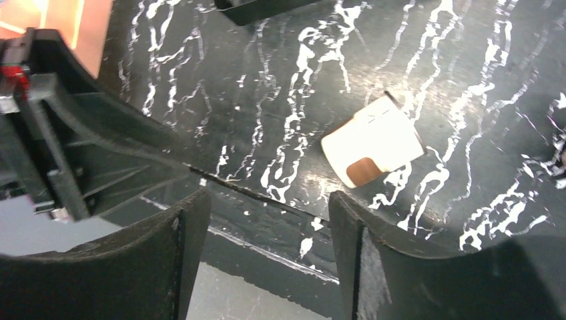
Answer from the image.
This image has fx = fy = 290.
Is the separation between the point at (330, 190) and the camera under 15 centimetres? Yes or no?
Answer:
no
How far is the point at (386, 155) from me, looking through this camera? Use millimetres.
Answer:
Depth: 281 millimetres.
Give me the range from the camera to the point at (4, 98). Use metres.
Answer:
The point at (4, 98) sits about 0.144 metres away.
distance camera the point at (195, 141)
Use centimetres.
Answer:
Looks like 39.6 centimetres.
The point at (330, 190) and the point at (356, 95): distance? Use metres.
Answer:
It comes to 0.118 metres.
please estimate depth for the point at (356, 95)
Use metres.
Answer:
It's about 0.338 metres away.
